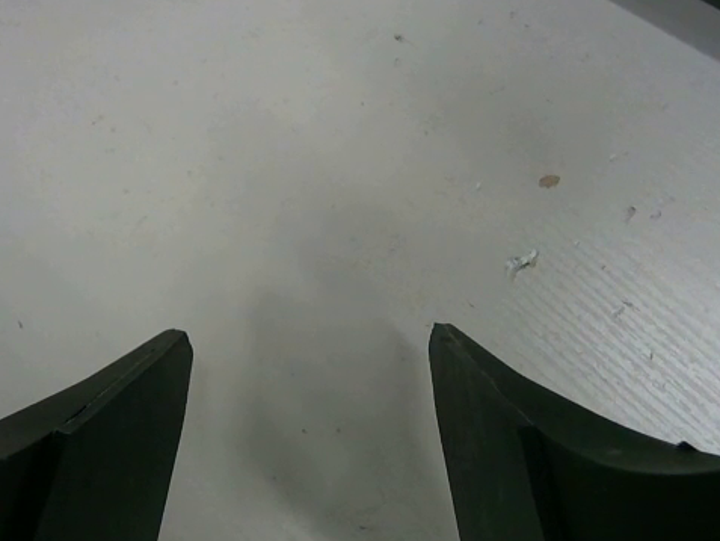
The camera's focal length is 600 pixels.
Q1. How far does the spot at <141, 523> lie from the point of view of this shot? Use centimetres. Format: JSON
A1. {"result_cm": 11.0}

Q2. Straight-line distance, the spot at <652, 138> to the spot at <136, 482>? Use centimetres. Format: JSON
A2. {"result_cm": 16.8}

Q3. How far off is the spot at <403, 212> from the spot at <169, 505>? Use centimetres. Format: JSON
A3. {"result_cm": 11.7}

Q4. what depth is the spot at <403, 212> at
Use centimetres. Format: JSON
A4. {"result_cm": 18.8}

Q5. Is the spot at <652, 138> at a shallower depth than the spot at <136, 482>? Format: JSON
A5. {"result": false}

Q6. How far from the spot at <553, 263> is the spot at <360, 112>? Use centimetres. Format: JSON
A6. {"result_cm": 7.9}

